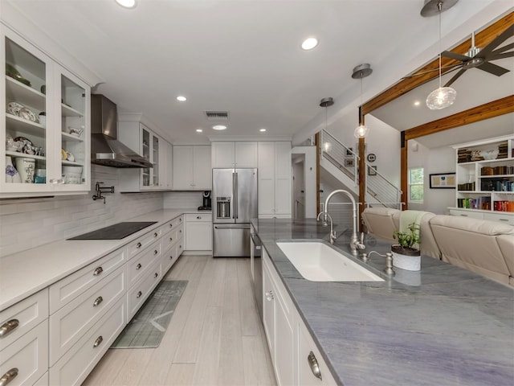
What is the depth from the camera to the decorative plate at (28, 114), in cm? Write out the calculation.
Opposite edges: (18, 110), (38, 119)
Physical size across the view ≈ 14.7 cm
Size in the image = √((38 - 18)² + (119 - 110)²) = 22 px
Focal length ≈ 210 px
Depth = focal length · physical size / size in the image = 210 · 14.7 / 22 = 140.3 cm
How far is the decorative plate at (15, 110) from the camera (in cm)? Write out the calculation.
Opposite edges: (8, 104), (23, 108)
Physical size across the view ≈ 10.3 cm
Size in the image = √((23 - 8)² + (108 - 104)²) = 16 px
Depth = focal length · physical size / size in the image = 210 · 10.3 / 16 = 135.2 cm
